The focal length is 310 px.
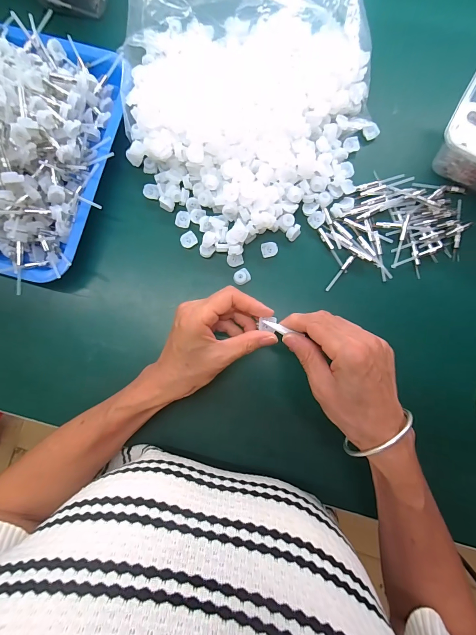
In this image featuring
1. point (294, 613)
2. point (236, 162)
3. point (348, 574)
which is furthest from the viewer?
point (236, 162)

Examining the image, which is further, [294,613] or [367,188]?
[367,188]

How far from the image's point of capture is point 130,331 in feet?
1.176

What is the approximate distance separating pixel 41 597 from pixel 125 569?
4.5cm

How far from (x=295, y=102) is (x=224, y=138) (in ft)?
0.309

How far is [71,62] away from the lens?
1.211ft

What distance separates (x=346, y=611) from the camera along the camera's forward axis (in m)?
0.190

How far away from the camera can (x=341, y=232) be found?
1.173ft

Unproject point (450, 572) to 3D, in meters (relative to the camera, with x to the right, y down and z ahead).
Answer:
(0.181, 0.217, 0.261)

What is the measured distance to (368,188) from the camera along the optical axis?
361 millimetres

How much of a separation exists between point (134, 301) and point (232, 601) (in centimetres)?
28.6

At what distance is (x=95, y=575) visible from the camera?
184mm

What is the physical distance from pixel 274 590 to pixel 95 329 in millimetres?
296

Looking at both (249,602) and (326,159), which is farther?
(326,159)

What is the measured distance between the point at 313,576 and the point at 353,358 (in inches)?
5.78

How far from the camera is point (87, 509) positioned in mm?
223

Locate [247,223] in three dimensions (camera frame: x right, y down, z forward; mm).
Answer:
(11, -106, 344)

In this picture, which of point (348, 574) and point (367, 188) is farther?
point (367, 188)

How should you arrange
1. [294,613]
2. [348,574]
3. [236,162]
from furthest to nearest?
1. [236,162]
2. [348,574]
3. [294,613]

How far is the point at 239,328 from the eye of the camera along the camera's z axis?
311mm

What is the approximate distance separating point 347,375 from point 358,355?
0.057ft

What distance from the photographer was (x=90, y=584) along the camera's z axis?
0.179 metres

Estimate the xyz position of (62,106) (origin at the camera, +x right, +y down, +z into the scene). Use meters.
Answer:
(-0.186, -0.224, 0.325)
